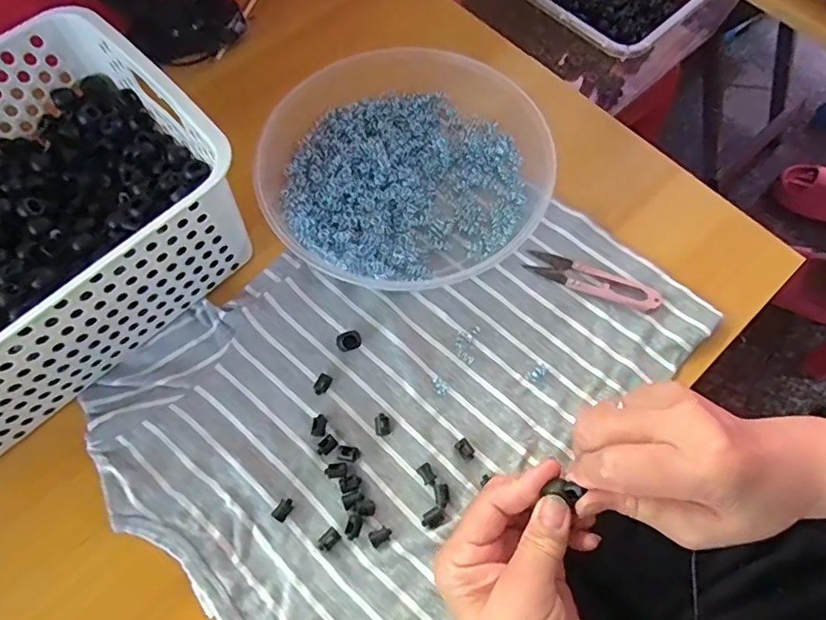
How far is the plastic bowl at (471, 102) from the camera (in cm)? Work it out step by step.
Edges: (253, 168), (556, 168)
True size: about 24.3 cm
Size in pixels = 556 - 253 = 303 px
Focal length: about 530 px
Distance = focal length * true size / size in pixels = 530 * 24.3 / 303 = 42.5 cm
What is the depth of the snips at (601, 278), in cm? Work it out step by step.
Edges: (529, 253), (662, 297)
True size: about 10.8 cm
Size in pixels = sqrt((662 - 529)^2 + (297 - 253)^2) = 140 px
Distance = focal length * true size / size in pixels = 530 * 10.8 / 140 = 40.9 cm
